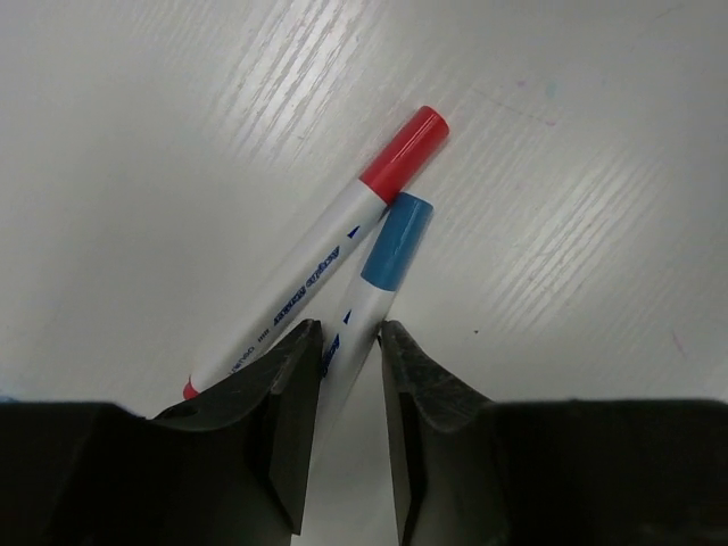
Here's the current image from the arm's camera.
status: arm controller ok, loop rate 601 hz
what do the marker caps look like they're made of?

smooth plastic

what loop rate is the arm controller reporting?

it's reporting a loop rate of 601 hz.

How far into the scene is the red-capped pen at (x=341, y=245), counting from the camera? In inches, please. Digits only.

5.6

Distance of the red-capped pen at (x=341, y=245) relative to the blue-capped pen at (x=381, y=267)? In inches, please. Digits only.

0.6

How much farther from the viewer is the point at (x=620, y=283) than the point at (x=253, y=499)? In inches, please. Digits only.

3.0

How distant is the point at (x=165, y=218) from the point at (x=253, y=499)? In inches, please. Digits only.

4.1

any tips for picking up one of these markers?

grip it gently around the middle of the barrel so it doesn't roll or slip.

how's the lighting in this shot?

a bit dim and greyish

